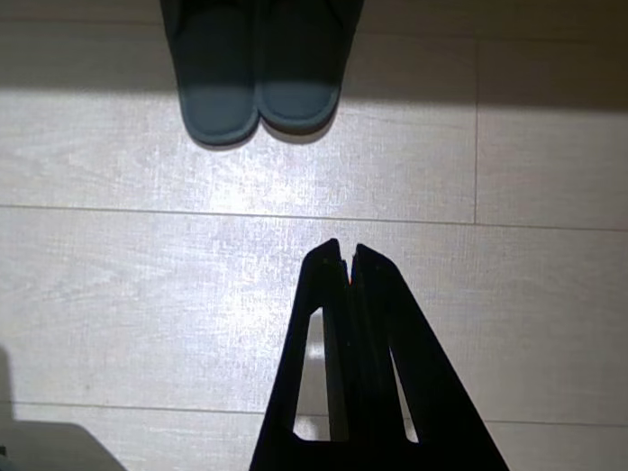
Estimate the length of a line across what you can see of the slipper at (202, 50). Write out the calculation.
Physical span ≈ 8.4 cm
Opposite edges: (170, 51), (252, 50)
Apparent span = sqrt((252 - 170)^2 + (51 - 50)^2) = 82 px
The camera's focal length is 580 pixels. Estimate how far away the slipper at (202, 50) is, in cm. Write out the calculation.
Depth = focal length * physical span / apparent span = 580 * 8.4 / 82 = 59.4 cm
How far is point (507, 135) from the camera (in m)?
0.600
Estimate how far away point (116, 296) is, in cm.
58.5
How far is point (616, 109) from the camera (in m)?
0.603
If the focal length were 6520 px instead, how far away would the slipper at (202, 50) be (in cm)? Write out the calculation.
Depth = focal length * physical span / apparent span = 6520 * 8.4 / 82 = 667.9 cm
